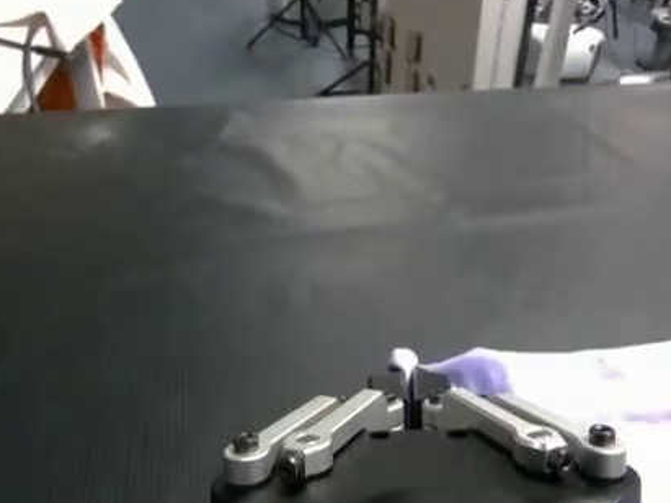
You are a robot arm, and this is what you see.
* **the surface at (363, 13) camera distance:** 124.2 inches
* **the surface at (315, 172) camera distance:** 15.0 inches
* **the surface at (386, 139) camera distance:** 16.6 inches
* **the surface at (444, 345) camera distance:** 10.0 inches
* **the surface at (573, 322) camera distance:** 10.4 inches
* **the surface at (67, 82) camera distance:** 37.7 inches
